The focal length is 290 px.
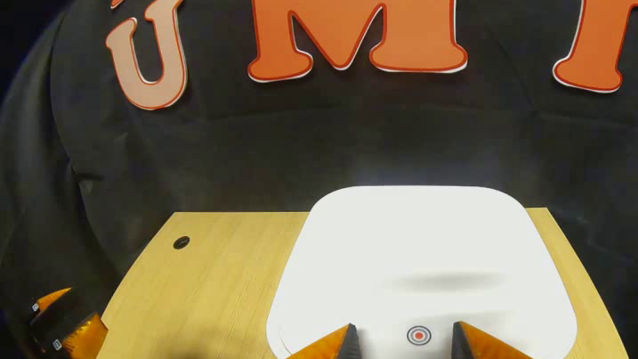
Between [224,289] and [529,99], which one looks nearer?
[529,99]

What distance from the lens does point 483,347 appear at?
9.1cm

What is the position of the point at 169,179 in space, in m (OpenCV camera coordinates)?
(-0.404, -0.012, 0.685)

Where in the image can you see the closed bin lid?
(420, 265)

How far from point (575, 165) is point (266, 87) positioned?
0.611 m

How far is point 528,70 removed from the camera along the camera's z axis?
12.70 inches

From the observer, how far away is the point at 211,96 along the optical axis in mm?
486

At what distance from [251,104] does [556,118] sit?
21.05 inches

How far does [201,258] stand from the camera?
0.598 m

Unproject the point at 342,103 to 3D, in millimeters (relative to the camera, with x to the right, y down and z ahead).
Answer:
(32, -139, 448)

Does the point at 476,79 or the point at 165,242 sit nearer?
the point at 476,79

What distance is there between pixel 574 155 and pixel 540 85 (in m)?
0.198

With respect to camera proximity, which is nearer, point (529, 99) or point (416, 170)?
point (529, 99)

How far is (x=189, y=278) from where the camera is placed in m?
0.549

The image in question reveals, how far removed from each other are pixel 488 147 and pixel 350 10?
1.147 feet

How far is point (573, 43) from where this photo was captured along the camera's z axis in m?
0.257

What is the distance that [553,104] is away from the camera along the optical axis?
0.342m

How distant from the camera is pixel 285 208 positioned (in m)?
0.661
